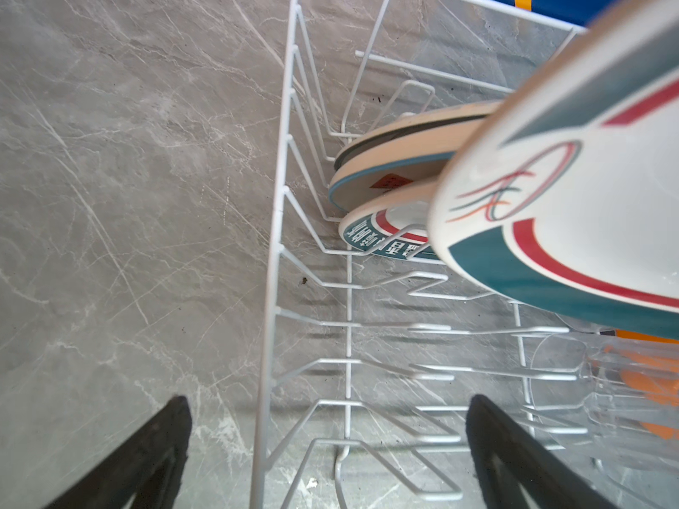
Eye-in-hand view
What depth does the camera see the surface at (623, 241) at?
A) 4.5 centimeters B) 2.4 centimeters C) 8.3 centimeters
C)
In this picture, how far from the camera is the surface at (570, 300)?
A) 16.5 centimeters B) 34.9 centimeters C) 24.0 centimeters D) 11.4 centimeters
D)
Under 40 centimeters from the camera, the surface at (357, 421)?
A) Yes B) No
A)
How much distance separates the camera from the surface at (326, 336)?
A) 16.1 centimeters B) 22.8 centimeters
B)
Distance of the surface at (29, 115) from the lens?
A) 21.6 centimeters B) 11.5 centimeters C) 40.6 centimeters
A)
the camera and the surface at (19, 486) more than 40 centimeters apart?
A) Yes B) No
B)
